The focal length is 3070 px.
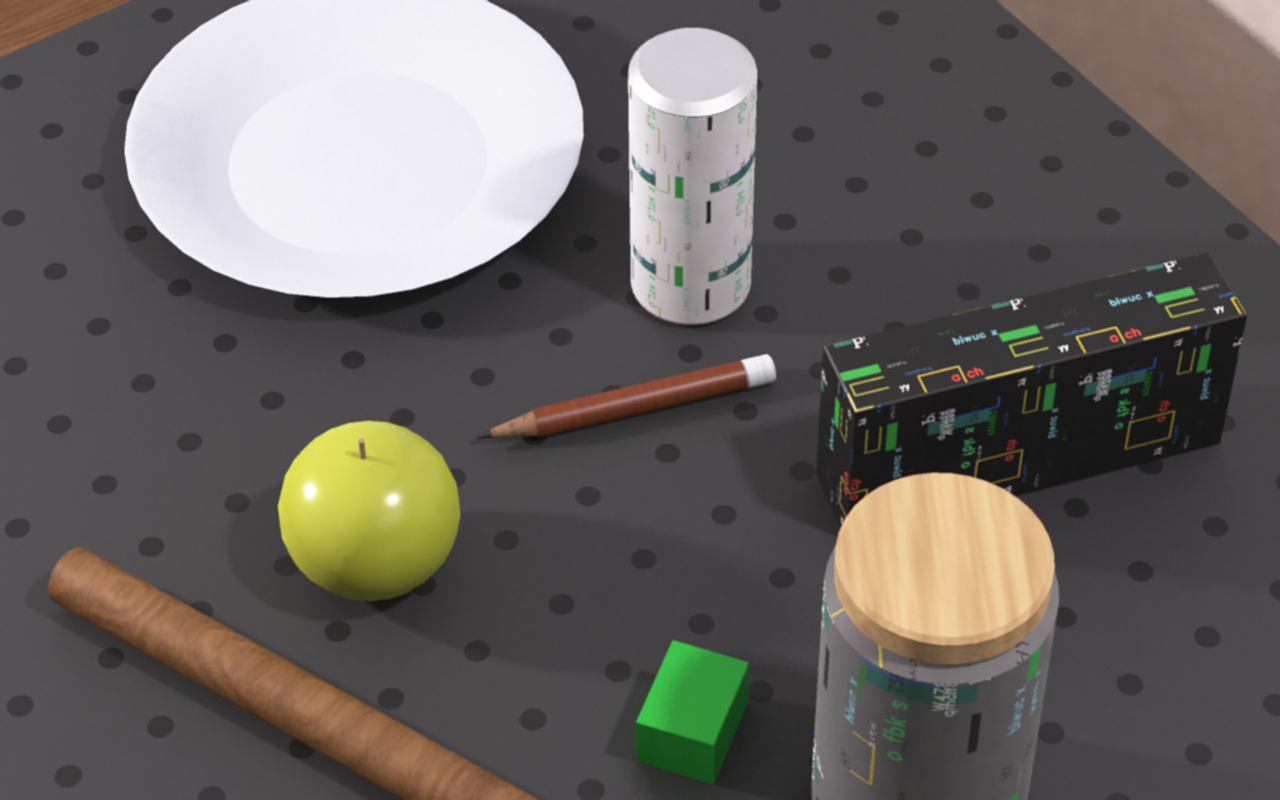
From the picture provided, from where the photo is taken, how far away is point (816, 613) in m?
1.245

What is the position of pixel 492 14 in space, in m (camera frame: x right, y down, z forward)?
(-0.070, -0.182, 1.450)

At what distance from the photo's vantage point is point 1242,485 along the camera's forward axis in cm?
128.8

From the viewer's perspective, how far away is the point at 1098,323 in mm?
1238

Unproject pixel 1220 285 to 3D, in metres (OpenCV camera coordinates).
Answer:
(0.237, -0.047, 1.251)

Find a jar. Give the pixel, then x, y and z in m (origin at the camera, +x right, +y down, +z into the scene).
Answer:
[934,645], at (0.101, 0.084, 1.047)

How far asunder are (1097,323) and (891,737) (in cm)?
23.2

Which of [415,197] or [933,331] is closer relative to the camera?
[933,331]

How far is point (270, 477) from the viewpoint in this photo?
1.294m

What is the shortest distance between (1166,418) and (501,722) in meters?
0.306

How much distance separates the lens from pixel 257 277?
4.395ft

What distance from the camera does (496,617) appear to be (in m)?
1.245

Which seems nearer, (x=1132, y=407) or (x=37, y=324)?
(x=1132, y=407)

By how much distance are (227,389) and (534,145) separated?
18.9 centimetres

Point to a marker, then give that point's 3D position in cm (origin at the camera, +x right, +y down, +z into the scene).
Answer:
(638, 399), at (-0.1, 0.0, 130.7)

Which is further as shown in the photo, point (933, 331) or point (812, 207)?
point (812, 207)

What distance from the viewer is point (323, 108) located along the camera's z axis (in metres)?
1.436

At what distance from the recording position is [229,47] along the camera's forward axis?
1.444 meters

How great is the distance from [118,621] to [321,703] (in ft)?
0.313
